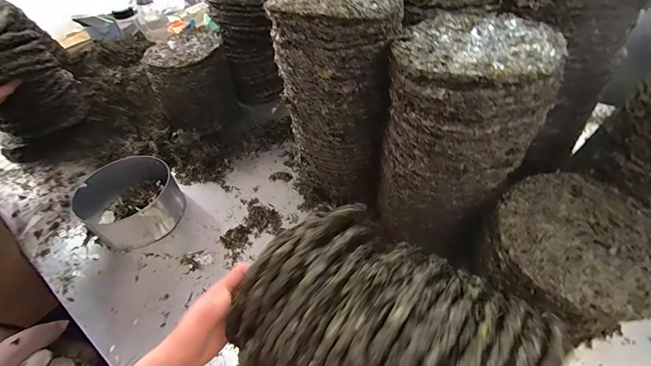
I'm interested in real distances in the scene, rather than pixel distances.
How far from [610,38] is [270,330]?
648 millimetres

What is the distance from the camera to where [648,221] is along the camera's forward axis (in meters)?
0.421

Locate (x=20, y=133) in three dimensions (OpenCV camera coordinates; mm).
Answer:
(-832, -135, 857)

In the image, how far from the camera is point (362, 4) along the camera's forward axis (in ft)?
1.351

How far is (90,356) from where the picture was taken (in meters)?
0.840

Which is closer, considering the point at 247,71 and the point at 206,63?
the point at 206,63

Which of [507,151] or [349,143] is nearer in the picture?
[507,151]

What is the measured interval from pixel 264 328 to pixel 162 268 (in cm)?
41.0

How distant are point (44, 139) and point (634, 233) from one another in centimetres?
129.1

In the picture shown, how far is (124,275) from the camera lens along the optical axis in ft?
2.028

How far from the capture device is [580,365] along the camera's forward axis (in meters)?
0.467

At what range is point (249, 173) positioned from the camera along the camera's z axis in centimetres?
79.4

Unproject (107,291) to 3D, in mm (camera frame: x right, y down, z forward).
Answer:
(-415, 206, 598)

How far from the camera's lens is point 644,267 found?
1.261 feet

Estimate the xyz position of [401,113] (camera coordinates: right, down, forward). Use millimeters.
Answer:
(104, -96, 434)

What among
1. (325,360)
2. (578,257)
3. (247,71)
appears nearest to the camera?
(325,360)

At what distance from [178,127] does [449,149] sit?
2.499ft

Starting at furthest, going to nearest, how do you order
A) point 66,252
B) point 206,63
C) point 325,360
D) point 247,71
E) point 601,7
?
1. point 247,71
2. point 206,63
3. point 66,252
4. point 601,7
5. point 325,360

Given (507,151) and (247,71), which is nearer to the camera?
(507,151)

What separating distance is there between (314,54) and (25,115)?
85.8 centimetres

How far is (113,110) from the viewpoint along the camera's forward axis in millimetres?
928

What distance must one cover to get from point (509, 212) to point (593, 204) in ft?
0.375

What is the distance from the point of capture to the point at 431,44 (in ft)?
1.375
